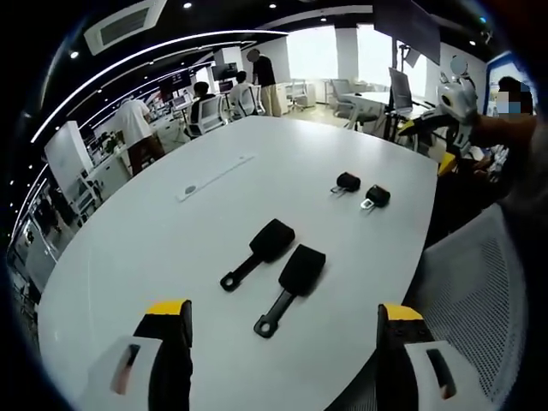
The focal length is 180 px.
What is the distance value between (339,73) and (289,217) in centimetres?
435.2

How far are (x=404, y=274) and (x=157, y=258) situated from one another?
501mm

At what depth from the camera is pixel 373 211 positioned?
355 mm

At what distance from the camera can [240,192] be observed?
0.455m

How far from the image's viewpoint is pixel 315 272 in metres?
0.256

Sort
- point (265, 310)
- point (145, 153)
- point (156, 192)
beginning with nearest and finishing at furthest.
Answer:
point (265, 310) < point (156, 192) < point (145, 153)

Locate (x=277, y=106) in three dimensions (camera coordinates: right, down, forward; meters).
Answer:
(-0.070, -1.983, 2.846)

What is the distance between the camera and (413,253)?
0.270m

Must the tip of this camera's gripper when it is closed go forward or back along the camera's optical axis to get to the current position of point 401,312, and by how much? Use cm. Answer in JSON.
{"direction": "back", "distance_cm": 3.5}

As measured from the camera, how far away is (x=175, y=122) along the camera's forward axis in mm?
2059

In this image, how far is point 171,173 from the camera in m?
0.618

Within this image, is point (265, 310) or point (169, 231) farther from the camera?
point (169, 231)

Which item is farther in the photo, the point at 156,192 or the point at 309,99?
the point at 309,99

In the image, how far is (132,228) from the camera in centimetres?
41.8

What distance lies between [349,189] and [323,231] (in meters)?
0.146

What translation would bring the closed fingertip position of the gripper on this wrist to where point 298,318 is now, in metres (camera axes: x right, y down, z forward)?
(0.021, 0.090, 0.116)

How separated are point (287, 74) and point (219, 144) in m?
4.234

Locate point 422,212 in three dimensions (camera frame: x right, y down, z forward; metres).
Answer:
(0.330, -0.008, 0.331)

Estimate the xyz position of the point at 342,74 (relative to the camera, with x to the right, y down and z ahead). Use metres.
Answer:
(1.357, -3.201, 2.975)

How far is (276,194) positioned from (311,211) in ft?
0.326

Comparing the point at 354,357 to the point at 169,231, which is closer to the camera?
the point at 354,357

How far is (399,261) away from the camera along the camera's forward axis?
26.6cm

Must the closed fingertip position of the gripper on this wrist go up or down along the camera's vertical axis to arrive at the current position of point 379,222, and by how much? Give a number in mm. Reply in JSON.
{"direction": "up", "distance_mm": 46}

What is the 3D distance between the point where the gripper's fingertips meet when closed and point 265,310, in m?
0.157

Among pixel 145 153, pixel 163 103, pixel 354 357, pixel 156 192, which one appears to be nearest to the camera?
pixel 354 357

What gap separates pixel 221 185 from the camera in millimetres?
493

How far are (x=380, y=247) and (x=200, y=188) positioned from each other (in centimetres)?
48.8
